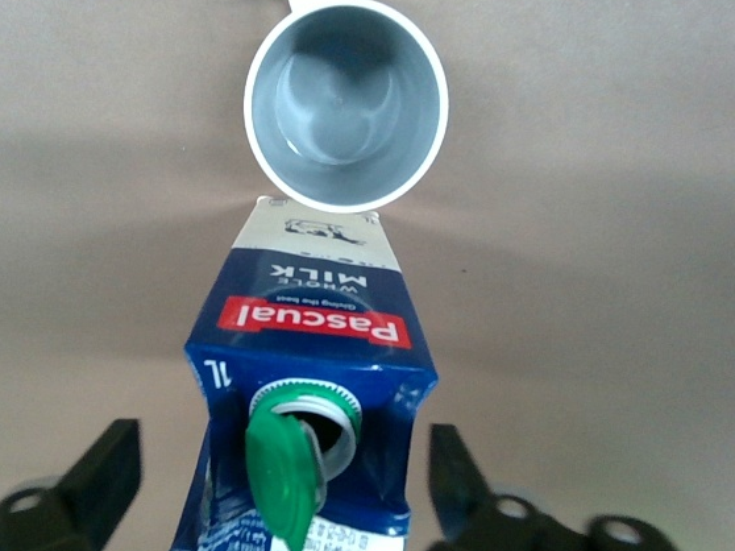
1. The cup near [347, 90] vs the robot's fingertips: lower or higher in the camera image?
Higher
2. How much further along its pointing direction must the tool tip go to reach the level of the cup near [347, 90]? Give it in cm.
13.2 cm
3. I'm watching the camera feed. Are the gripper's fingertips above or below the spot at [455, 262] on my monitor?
Below
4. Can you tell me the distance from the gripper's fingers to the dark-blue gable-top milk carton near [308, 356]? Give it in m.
0.049 m
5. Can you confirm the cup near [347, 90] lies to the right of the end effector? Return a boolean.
True
